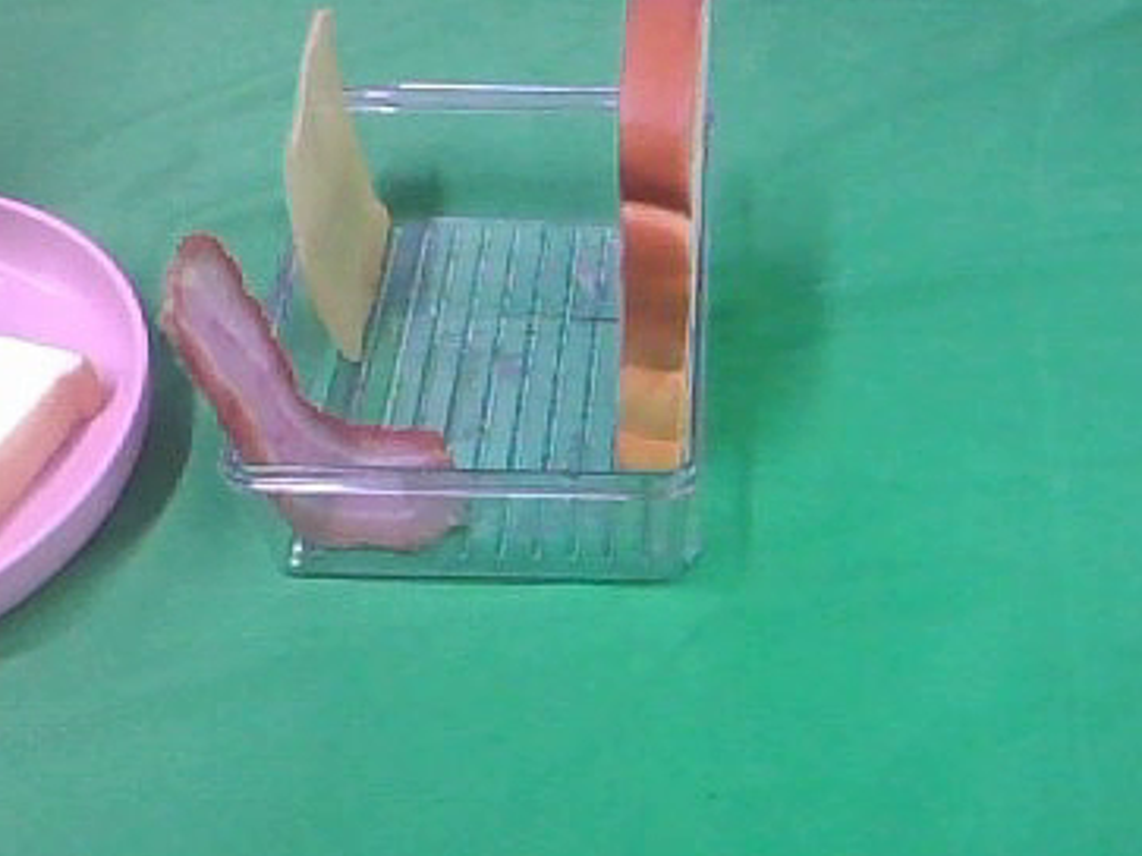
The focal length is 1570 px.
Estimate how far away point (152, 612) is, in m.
0.46
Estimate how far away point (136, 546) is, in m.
0.48
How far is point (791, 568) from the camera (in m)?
0.47
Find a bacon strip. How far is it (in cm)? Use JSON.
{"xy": [224, 338], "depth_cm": 43.5}
